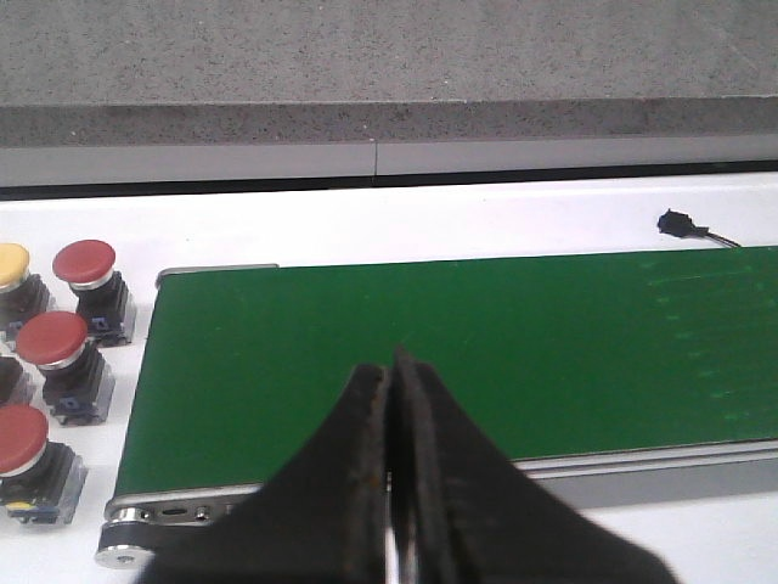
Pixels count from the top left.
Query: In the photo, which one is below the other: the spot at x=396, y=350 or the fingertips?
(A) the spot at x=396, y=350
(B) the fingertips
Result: B
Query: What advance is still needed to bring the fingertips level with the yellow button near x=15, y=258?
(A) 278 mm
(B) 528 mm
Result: A
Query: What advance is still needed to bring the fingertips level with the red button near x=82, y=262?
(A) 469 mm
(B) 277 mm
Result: B
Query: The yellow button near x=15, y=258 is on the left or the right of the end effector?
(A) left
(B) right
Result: A
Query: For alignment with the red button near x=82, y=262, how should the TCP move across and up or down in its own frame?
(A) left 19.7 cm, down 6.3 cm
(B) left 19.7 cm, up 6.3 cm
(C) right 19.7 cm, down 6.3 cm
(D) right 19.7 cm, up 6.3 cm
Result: A
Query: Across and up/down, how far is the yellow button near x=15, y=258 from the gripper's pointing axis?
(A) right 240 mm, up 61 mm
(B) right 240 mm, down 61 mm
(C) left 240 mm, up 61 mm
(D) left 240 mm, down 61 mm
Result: D
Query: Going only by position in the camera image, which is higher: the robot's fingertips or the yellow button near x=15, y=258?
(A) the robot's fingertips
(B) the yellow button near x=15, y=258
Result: B
